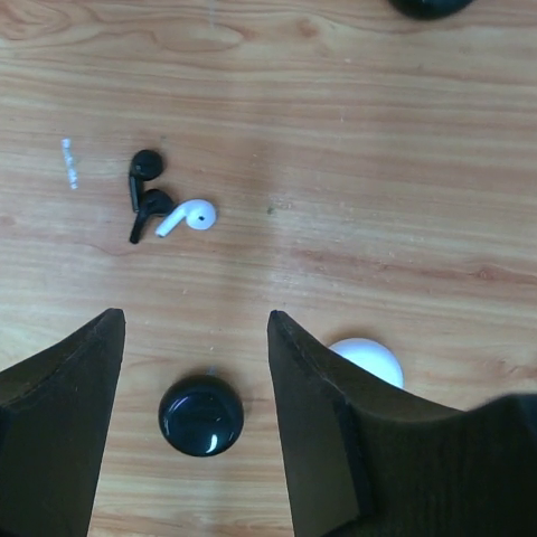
- The white stemmed earbud at pixel [198, 212] closer than 7 cm to the fingertips?
- No
